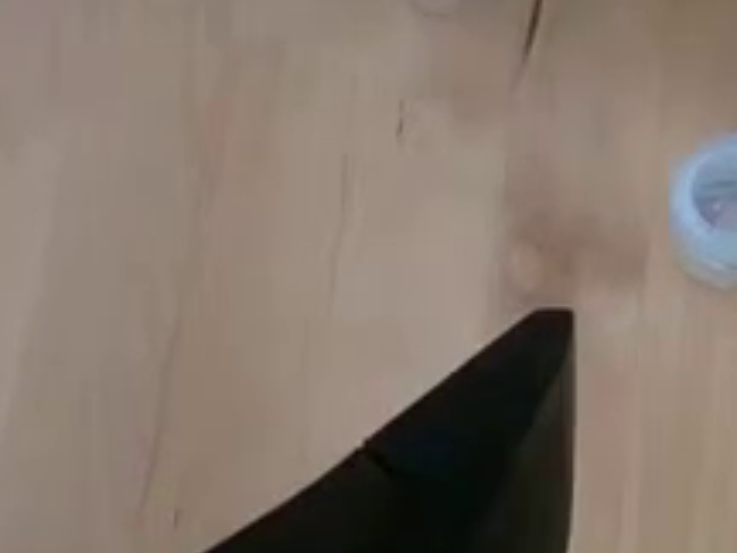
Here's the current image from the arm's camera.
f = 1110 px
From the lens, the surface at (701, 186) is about 26.9 cm away.
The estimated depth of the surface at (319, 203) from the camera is 35.4 cm.
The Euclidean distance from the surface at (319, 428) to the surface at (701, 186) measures 13.9 cm.
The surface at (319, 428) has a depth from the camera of 34.4 cm.
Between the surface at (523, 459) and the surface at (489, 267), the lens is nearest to the surface at (523, 459).
